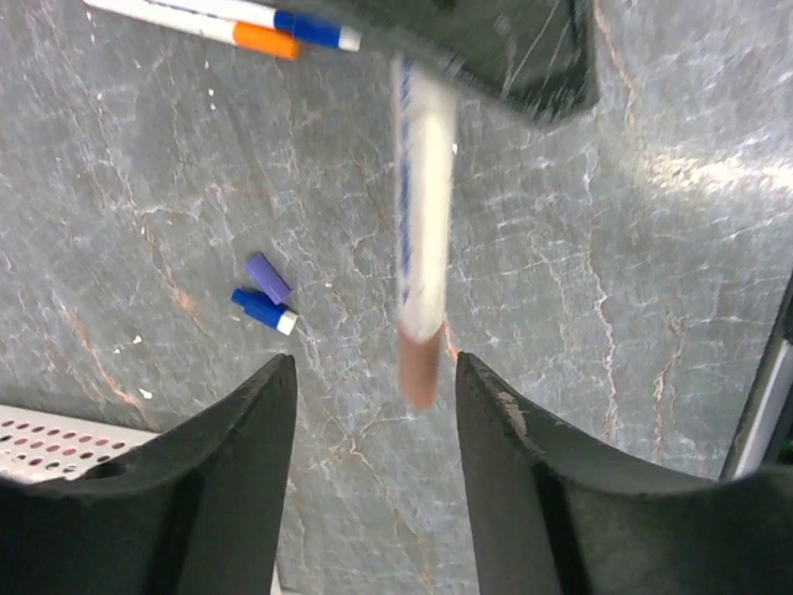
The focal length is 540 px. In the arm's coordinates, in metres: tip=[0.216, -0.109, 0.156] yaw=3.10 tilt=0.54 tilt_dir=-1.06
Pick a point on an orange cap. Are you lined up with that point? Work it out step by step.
Orange cap: pixel (273, 42)
Spot straight below the gripper: (460, 221)
Gap right in the picture ~ -0.092 m
Gap up in the picture ~ 0.084 m
Picture right, in the arm's axes = (cos(yaw), sin(yaw)) = (cos(3.10), sin(3.10)) = (-0.999, 0.042)
Picture up, in the arm's axes = (-sin(yaw), cos(yaw)) = (-0.042, -0.999)
Move = gap right * picture right + gap up * picture up = -0.092 * (-0.999, 0.042) + 0.084 * (-0.042, -0.999) = (0.088, -0.088) m
Target = tip + move = (0.216, -0.109) + (0.088, -0.088) = (0.304, -0.197) m
Distance to move = sqrt(0.088**2 + (-0.088)**2) = 0.124 m
Lined up (within 0.02 m)? 0.124 >= 0.02, so no
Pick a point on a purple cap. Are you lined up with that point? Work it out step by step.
Purple cap: pixel (265, 275)
Spot straight below the gripper: (460, 221)
Gap right in the picture ~ -0.109 m
Gap up in the picture ~ -0.039 m
Picture right, in the arm's axes = (cos(yaw), sin(yaw)) = (cos(3.10), sin(3.10)) = (-0.999, 0.042)
Picture up, in the arm's axes = (-sin(yaw), cos(yaw)) = (-0.042, -0.999)
Move = gap right * picture right + gap up * picture up = -0.109 * (-0.999, 0.042) + (-0.039) * (-0.042, -0.999) = (0.111, 0.034) m
Target = tip + move = (0.216, -0.109) + (0.111, 0.034) = (0.327, -0.075) m
Distance to move = sqrt(0.111**2 + 0.034**2) = 0.116 m
Lined up (within 0.02 m)? 0.116 >= 0.02, so no
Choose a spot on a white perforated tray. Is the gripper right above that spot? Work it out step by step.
White perforated tray: pixel (35, 446)
Spot straight below the gripper: (460, 221)
Gap right in the picture ~ -0.296 m
Gap up in the picture ~ -0.181 m
Picture right, in the arm's axes = (cos(yaw), sin(yaw)) = (cos(3.10), sin(3.10)) = (-0.999, 0.042)
Picture up, in the arm's axes = (-sin(yaw), cos(yaw)) = (-0.042, -0.999)
Move = gap right * picture right + gap up * picture up = -0.296 * (-0.999, 0.042) + (-0.181) * (-0.042, -0.999) = (0.303, 0.168) m
Target = tip + move = (0.216, -0.109) + (0.303, 0.168) = (0.519, 0.059) m
Distance to move = sqrt(0.303**2 + 0.168**2) = 0.346 m
Lined up (within 0.02 m)? 0.346 >= 0.02, so no
